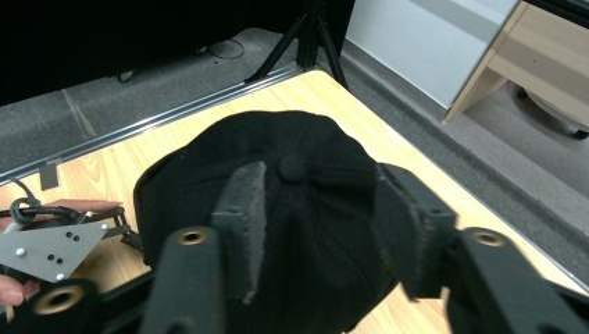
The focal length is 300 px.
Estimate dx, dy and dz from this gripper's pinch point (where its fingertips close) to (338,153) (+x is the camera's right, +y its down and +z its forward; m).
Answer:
(0.018, -0.014, 0.068)

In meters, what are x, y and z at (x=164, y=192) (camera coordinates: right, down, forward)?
(-0.077, 0.016, 0.180)

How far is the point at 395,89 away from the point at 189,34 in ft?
3.65

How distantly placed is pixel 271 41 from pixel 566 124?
1.67m

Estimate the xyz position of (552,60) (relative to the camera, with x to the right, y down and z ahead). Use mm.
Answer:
(929, -382, 1079)

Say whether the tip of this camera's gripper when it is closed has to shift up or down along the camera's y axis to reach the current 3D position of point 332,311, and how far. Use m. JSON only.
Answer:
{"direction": "down", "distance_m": 0.074}

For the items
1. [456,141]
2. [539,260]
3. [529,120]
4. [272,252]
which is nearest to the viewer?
[272,252]

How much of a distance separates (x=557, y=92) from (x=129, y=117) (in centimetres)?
174.7

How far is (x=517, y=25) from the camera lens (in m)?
1.10

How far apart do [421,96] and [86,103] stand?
1.63 metres

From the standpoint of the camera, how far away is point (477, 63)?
1260 millimetres

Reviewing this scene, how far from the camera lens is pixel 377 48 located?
1616 millimetres

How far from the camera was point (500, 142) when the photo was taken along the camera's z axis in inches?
57.38

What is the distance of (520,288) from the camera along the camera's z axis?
0.05 m

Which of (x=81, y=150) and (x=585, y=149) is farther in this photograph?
(x=585, y=149)

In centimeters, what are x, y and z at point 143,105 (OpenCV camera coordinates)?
(-71.1, -29.2, 142.4)

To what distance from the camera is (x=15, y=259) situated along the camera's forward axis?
9.28 inches

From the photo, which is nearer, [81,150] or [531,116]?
[81,150]

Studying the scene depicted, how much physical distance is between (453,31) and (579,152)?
0.90 metres

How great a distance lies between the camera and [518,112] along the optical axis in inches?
63.97

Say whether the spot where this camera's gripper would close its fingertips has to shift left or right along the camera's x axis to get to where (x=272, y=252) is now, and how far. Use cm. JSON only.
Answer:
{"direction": "left", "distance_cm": 2.0}

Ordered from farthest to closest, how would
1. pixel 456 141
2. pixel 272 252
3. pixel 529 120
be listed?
pixel 529 120 > pixel 456 141 > pixel 272 252

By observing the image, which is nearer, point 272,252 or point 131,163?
point 272,252

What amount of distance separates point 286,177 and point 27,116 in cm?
165.5

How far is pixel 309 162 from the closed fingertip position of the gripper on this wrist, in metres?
0.06

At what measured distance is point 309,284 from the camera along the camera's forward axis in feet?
0.53

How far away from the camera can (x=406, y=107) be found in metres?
1.56
